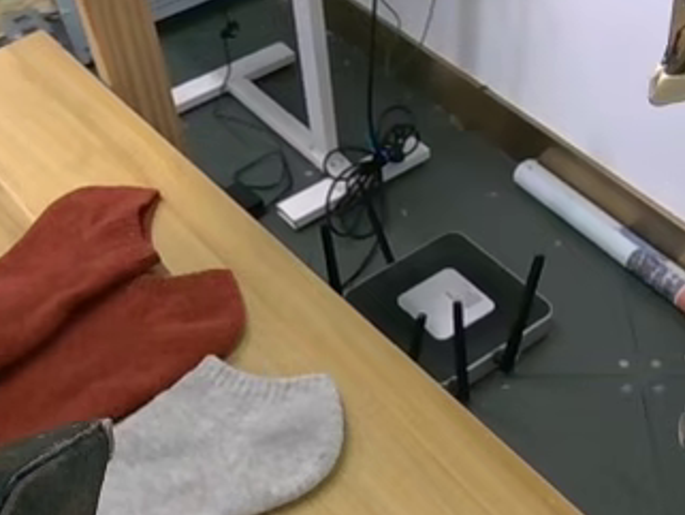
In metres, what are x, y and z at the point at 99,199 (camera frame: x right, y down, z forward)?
(-0.145, -0.033, 0.494)

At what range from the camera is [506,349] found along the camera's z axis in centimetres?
113.3

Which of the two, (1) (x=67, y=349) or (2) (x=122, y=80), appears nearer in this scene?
(1) (x=67, y=349)

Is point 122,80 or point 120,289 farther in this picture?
point 122,80

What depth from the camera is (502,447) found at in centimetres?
35.2

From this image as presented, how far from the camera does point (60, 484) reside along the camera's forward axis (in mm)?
83

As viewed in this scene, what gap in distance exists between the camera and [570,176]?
135.9cm

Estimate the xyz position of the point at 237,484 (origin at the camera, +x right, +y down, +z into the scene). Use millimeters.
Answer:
(-45, 96, 344)

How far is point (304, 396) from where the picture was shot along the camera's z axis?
36.9cm

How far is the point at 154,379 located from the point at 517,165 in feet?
3.799

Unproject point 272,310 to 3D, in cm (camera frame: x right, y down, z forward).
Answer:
(-3.7, 2.8, 42.4)

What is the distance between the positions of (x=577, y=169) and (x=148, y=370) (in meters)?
1.070

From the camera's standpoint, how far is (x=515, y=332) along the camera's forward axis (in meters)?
1.112

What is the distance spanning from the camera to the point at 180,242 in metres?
0.470

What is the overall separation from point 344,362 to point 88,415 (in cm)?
12.2

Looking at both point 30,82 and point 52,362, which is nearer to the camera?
point 52,362

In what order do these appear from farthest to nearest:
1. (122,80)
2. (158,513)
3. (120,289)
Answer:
(122,80) → (120,289) → (158,513)

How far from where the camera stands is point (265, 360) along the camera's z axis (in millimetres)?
400

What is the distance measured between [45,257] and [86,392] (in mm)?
108

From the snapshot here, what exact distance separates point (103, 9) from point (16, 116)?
9.7cm

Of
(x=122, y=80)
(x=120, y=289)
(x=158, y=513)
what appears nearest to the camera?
(x=158, y=513)

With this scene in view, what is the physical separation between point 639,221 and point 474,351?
1.128 feet

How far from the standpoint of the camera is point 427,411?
0.369 meters
